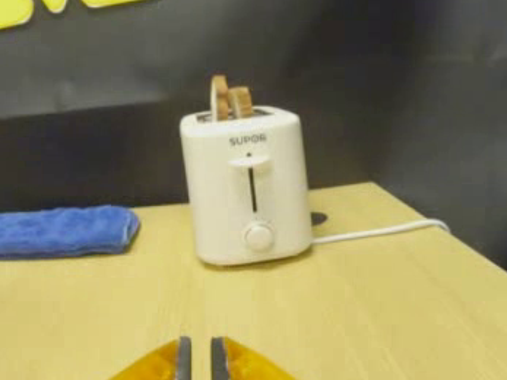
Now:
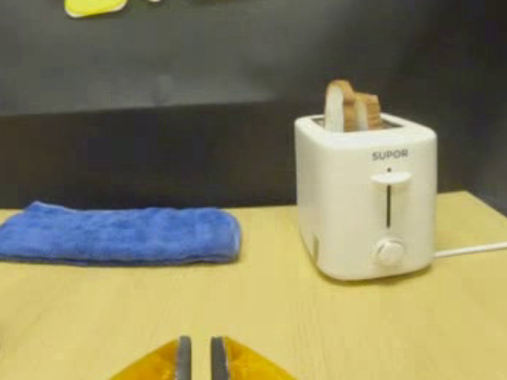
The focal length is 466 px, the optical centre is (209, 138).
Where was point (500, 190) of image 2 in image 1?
[404, 179]
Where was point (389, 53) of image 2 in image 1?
[277, 49]
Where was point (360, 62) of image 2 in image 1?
[247, 59]
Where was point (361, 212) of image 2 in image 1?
[227, 198]
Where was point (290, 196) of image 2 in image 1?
[185, 191]
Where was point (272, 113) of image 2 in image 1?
[166, 112]
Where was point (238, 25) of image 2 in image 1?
[133, 30]
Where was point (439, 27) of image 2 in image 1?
[327, 20]
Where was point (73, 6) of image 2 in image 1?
out of view
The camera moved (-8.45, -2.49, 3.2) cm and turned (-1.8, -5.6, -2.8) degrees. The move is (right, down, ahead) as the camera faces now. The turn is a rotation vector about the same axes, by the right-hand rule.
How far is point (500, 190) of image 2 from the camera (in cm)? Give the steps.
In image 1: (404, 179)
Lens distortion: too large to triangulate
Depth ≈ 61.4 cm
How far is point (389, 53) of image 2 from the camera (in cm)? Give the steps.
In image 1: (277, 49)
Lens distortion: too large to triangulate
Depth ≈ 61.2 cm
